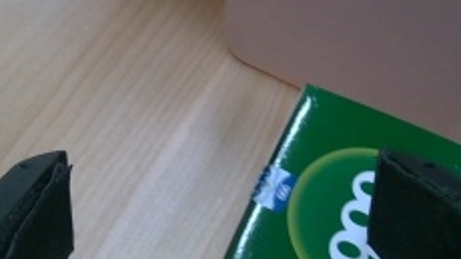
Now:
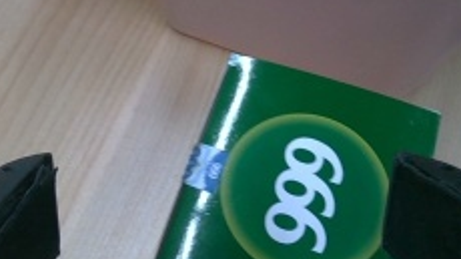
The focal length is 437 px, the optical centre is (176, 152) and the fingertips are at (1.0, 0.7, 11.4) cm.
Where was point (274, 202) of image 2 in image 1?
[339, 230]
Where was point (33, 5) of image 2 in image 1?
[102, 18]
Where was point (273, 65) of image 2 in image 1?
[344, 99]
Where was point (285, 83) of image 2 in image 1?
[355, 117]
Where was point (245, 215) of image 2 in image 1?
[310, 239]
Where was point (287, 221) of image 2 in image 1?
[351, 250]
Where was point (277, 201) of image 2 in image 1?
[342, 229]
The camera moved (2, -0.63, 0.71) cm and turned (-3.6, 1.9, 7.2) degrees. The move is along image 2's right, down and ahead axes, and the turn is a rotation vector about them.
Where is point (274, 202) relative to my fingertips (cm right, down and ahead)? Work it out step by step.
Match in image 1: (339, 230)
Lens distortion: small
Without the rotation = (339, 230) rotated by (3.6, -1.9, -7.2) degrees = (328, 182)
Parallax in x = 328 − 274 = 54 px
Pixels from centre = 328 − 176 = 152 px
Depth = (focal length × move right − pixels from centre × move ahead) ÷ parallax = (437 × 2 − 152 × 0.71) ÷ 54 = (874 − 107.92) ÷ 54 = 766.08 ÷ 54 = 14.2 cm
Right of the camera = (x − centre x) × depth ÷ focal length = (274 − 176) × 14.2 ÷ 437 = 3.2 cm
Down from the camera = (y − centre y) × depth ÷ focal length = (202 − 152) × 14.2 ÷ 437 = 1.6 cm
Offset = (right, down, depth) − fingertips = (3.2, 1.6, 14.2) − (1.0, 0.7, 11.4) = (2.2, 0.9, 2.8) cm
Would closing now pinch that exact spot? no
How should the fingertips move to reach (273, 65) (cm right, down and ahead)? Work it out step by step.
Match in image 1: (344, 99)
Lens distortion: small
Without the rotation = (344, 99) rotated by (3.6, -1.9, -7.2) degrees = (320, 52)
Parallax in x = 320 − 273 = 47 px
Pixels from centre = 320 − 176 = 144 px
Depth = (focal length × move right − pixels from centre × move ahead) ÷ parallax = (437 × 2 − 144 × 0.71) ÷ 47 = (874 − 102.24) ÷ 47 = 771.76 ÷ 47 = 16.4 cm
Right of the camera = (x − centre x) × depth ÷ focal length = (273 − 176) × 16.4 ÷ 437 = 3.6 cm
Down from the camera = (y − centre y) × depth ÷ focal length = (65 − 152) × 16.4 ÷ 437 = -3.3 cm
Offset = (right, down, depth) − fingertips = (3.6, -3.3, 16.4) − (1.0, 0.7, 11.4) = (2.6, -4.0, 5.0) cm
Would closing now pinch that exact spot? no
